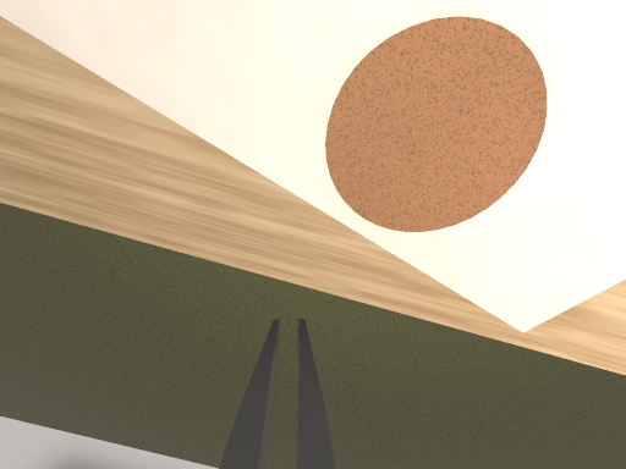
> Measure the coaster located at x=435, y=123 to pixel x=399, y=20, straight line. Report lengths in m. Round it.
0.04 metres
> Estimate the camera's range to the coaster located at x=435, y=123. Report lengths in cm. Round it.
11 centimetres
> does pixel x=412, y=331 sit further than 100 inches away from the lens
No
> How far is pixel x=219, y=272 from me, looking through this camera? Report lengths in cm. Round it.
146 centimetres
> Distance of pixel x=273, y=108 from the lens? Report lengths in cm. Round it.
12 centimetres
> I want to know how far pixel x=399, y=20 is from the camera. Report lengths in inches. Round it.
4 inches
